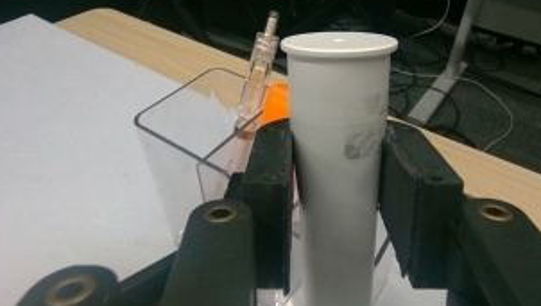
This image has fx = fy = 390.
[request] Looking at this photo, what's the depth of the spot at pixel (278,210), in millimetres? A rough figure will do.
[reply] 76 mm
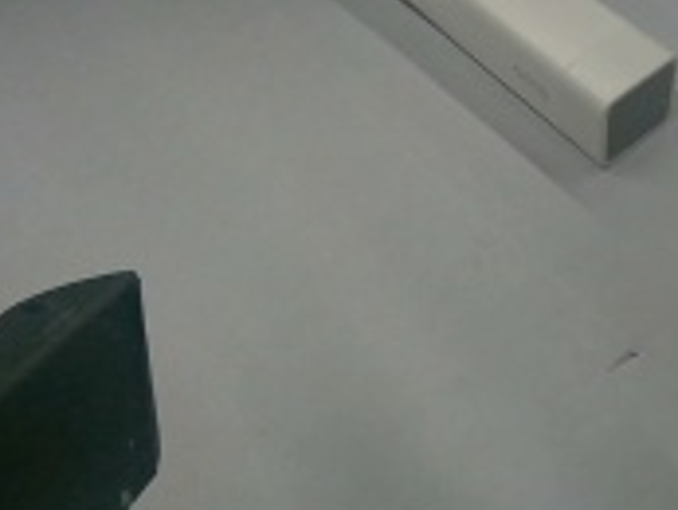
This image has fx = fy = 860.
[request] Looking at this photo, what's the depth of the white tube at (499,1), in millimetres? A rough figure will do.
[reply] 165 mm
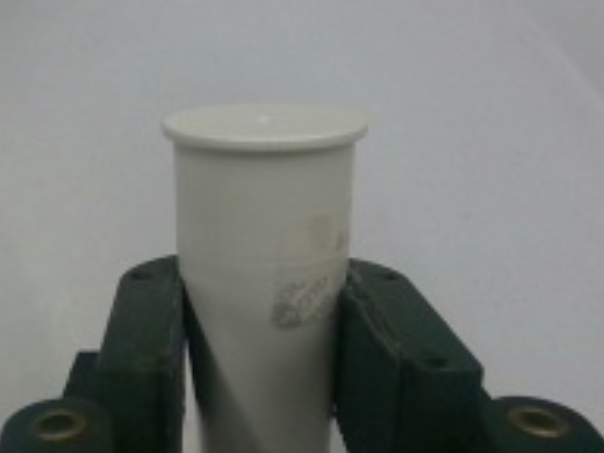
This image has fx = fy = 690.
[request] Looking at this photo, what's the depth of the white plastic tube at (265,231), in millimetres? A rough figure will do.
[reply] 85 mm
